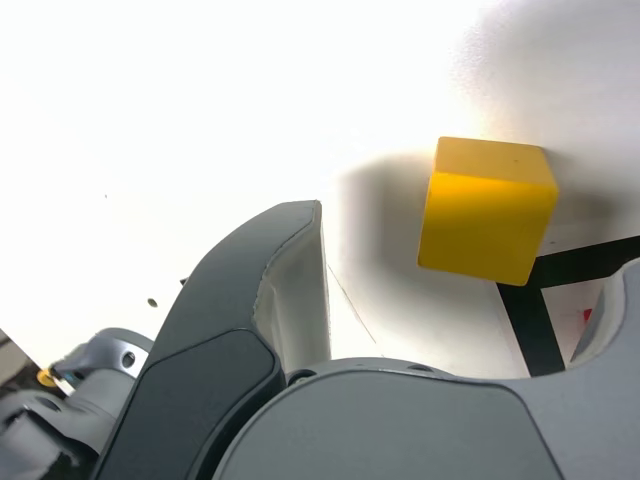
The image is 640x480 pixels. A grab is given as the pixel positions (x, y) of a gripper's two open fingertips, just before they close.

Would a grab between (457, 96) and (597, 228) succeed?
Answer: No

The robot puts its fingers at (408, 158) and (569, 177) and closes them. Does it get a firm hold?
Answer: Yes

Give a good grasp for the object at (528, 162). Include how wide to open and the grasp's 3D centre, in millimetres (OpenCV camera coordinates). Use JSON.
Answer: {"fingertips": [[403, 184], [560, 205]], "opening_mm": 62, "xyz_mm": [67, -19, 160]}

